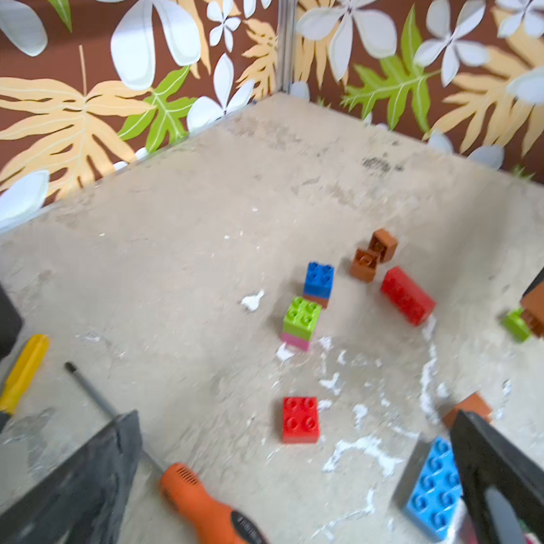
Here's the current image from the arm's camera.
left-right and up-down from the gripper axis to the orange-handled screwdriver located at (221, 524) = Left by 5.4 centimeters, down by 17.2 centimeters.
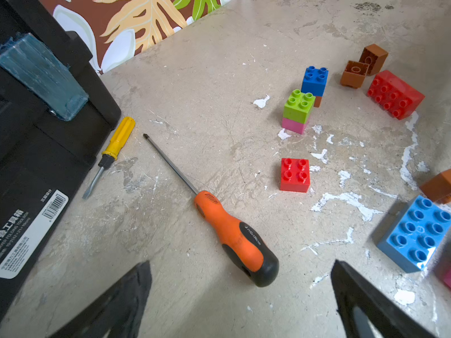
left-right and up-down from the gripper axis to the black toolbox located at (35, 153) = Left by 21.7 centimeters, up by 1.0 centimeters.
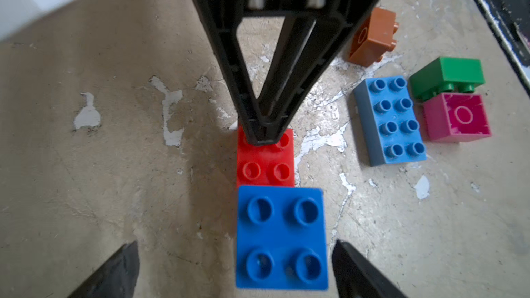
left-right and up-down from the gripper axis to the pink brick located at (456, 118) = Right by 16.4 centimeters, up by 1.4 centimeters.
